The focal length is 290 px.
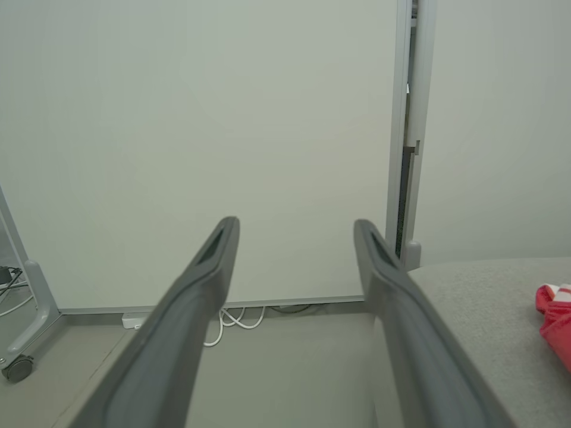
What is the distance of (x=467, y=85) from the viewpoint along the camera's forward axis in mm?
597

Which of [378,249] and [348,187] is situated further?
[348,187]

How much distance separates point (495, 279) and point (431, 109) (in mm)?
398

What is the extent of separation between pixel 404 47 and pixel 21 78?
0.830 metres

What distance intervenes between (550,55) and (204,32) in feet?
2.391

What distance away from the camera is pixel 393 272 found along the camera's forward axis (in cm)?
8.1

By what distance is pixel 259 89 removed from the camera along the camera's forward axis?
62.4 cm

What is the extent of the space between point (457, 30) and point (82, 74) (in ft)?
2.596

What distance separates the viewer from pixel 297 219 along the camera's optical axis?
2.401ft

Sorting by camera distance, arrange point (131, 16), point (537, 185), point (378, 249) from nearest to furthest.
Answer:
point (378, 249) → point (131, 16) → point (537, 185)

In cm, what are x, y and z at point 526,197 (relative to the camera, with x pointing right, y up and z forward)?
(59.9, 4.2, 68.2)

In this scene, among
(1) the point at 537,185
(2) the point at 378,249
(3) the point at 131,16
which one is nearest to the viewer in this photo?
(2) the point at 378,249

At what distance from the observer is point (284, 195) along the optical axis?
710 mm

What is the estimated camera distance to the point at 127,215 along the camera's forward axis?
2.444ft

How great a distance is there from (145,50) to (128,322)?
74.2 centimetres

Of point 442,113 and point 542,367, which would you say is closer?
point 542,367

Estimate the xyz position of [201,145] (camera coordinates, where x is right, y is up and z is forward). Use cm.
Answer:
(-19.3, 15.6, 67.4)

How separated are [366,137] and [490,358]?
49.4cm

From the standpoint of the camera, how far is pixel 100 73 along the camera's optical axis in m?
0.625

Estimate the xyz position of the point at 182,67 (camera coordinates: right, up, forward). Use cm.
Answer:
(-21.6, 30.9, 61.5)

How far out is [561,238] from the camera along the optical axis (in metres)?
0.720

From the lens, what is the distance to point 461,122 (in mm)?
627
